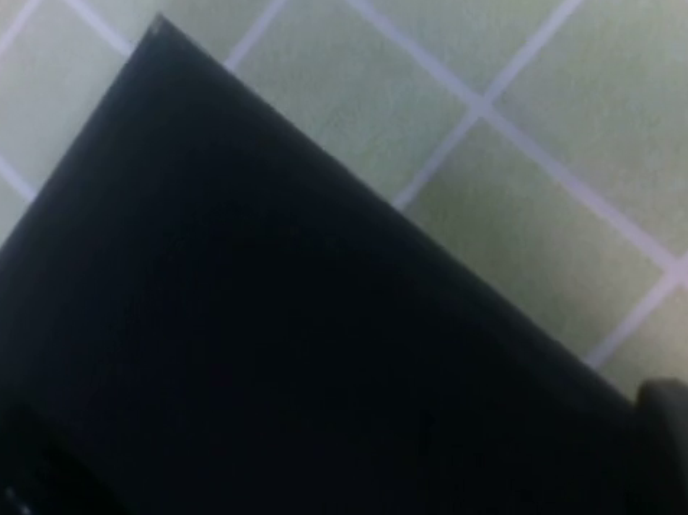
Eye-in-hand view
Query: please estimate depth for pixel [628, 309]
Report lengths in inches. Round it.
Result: 7
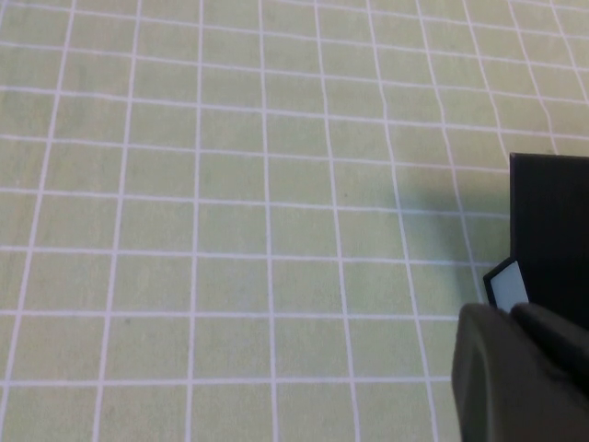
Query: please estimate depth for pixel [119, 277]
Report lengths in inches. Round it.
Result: 13
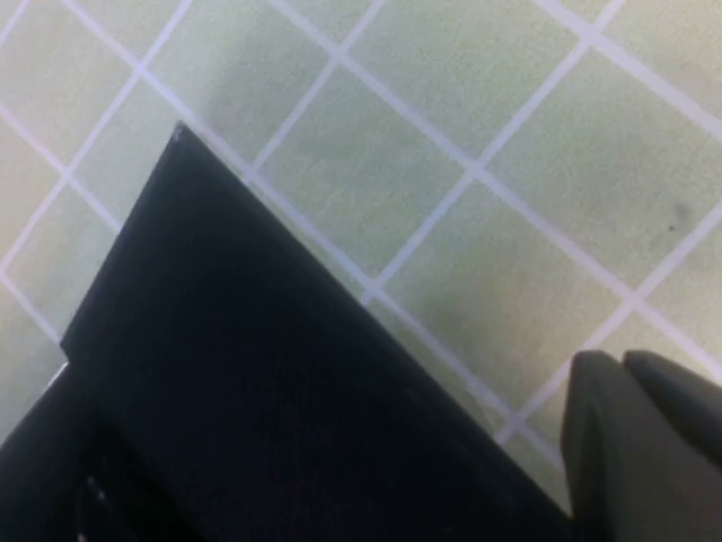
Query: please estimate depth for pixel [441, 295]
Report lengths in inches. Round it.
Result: 7
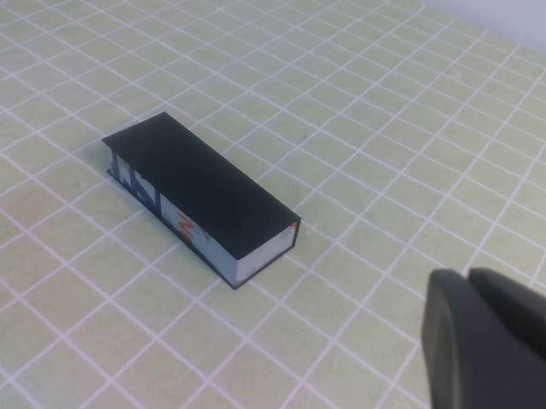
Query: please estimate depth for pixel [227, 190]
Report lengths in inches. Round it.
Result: 16
